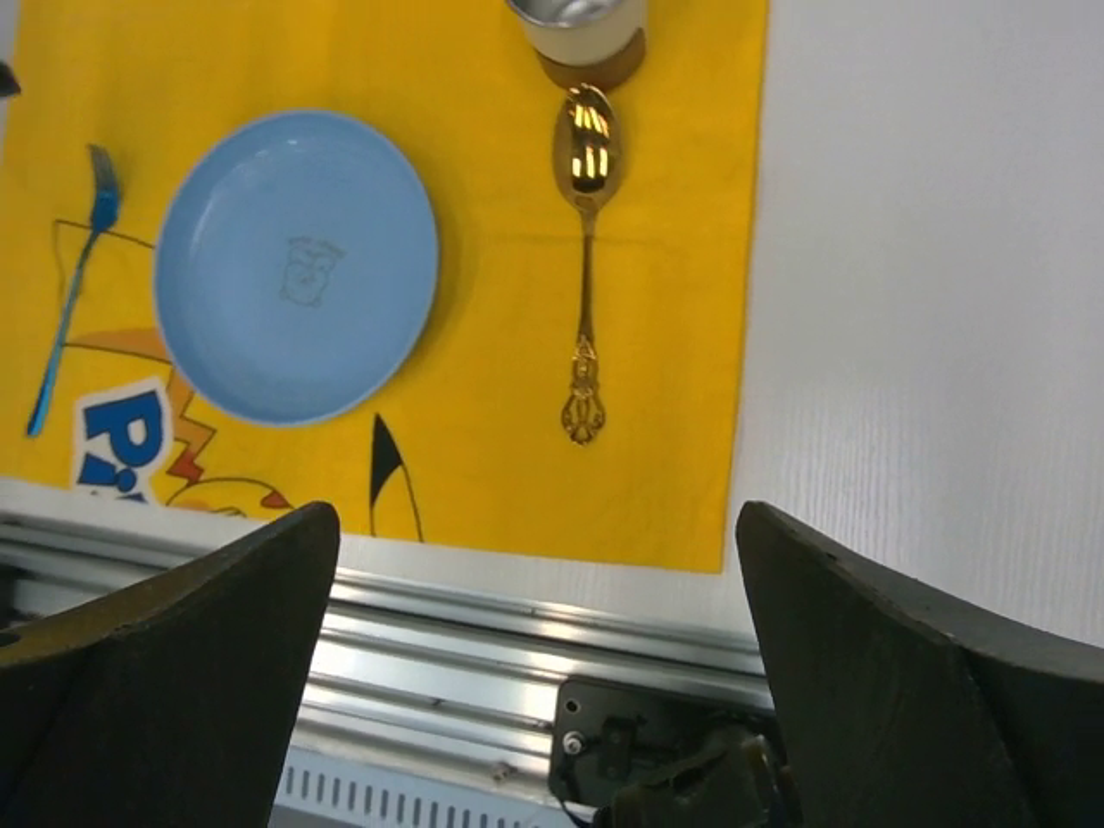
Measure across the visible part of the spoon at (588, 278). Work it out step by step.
Real span ≈ 20.2 cm
Edge pixels: (588, 85), (588, 442)
Span in the image = 442 − 85 = 357 px
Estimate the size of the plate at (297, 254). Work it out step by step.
Real span ≈ 19.6 cm
Edge pixels: (295, 112), (295, 423)
Span in the image = 423 − 112 = 311 px
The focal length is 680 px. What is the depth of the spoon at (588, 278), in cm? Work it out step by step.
Distance from the camera = focal length × real span / span in the image = 680 × 20.2 / 357 = 38.5 cm
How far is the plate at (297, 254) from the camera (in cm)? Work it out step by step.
Distance from the camera = focal length × real span / span in the image = 680 × 19.6 / 311 = 42.9 cm
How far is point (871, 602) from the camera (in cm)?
9.0
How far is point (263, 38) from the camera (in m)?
0.46
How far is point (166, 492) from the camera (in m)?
0.46
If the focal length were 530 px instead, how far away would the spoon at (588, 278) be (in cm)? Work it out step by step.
Distance from the camera = focal length × real span / span in the image = 530 × 20.2 / 357 = 30.0 cm
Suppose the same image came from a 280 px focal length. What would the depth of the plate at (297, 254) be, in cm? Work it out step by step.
Distance from the camera = focal length × real span / span in the image = 280 × 19.6 / 311 = 17.6 cm
